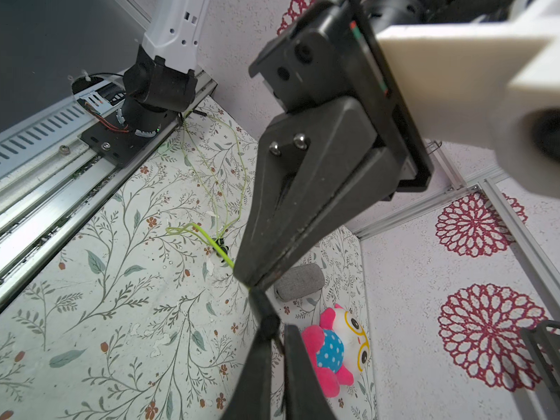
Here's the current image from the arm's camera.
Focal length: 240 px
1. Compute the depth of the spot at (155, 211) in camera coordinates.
Roughly 39.4 cm
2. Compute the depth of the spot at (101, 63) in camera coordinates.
Roughly 43.9 cm
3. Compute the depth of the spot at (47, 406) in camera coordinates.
Roughly 23.5 cm
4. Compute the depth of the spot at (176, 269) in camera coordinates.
Roughly 38.0 cm
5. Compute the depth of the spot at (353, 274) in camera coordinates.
Roughly 77.5 cm
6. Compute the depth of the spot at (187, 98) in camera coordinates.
Roughly 37.2 cm
